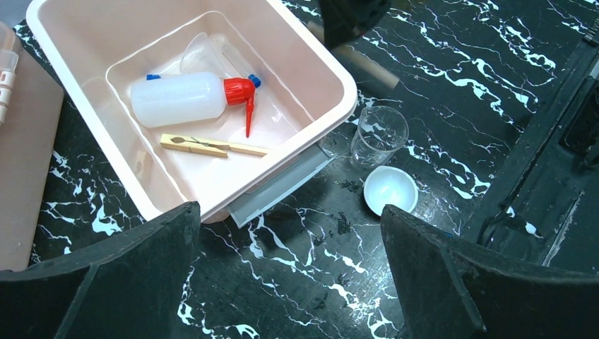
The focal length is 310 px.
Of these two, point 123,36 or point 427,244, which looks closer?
point 427,244

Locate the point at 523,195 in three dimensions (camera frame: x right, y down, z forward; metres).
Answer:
(0.300, 0.030, 0.394)

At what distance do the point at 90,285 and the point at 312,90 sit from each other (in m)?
0.289

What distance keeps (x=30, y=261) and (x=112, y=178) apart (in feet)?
0.436

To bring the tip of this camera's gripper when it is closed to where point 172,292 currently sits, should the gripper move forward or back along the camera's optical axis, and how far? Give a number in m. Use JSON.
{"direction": "back", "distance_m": 0.031}

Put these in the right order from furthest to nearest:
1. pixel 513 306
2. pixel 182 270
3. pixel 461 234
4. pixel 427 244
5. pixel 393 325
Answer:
pixel 461 234 > pixel 393 325 > pixel 182 270 > pixel 427 244 > pixel 513 306

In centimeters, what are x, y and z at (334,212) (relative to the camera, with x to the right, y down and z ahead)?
(5.1, 5.0, 38.4)

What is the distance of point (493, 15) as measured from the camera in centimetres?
48.0

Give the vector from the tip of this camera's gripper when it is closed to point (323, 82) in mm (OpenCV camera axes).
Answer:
(31, -105, 149)

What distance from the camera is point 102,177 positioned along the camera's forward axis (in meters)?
0.396

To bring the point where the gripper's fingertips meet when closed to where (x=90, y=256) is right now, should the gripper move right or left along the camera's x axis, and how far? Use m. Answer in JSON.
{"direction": "left", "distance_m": 0.053}

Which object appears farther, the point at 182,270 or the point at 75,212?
the point at 75,212

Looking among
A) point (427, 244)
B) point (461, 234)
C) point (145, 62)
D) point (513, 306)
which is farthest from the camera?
point (145, 62)

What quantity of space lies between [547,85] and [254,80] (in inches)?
16.78

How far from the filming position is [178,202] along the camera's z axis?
1.098 feet

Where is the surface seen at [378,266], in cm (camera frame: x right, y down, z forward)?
(10.1, 11.2, 36.4)

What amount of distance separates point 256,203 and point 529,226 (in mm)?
353

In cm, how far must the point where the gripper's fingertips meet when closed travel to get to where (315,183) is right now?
24.8

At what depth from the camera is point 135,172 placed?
0.259 m

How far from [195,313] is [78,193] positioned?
0.217 m

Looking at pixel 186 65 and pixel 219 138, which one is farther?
pixel 186 65

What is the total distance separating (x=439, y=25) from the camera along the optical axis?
0.473 metres

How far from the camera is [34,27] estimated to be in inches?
11.48

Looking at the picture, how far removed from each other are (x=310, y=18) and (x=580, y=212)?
0.456 meters

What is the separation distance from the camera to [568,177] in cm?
40.0

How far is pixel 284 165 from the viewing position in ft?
0.859

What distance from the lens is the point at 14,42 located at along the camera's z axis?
329 mm
